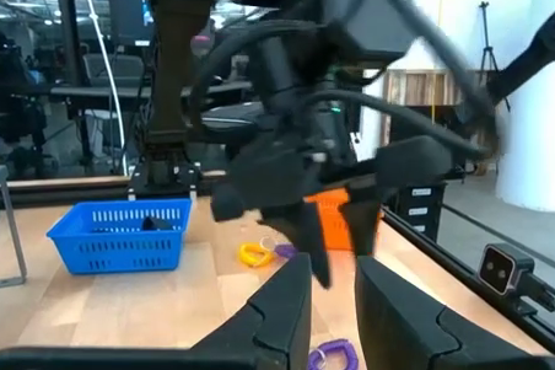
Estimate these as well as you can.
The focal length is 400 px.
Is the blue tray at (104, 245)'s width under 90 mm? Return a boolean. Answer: False
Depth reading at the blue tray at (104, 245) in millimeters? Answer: About 449 mm.
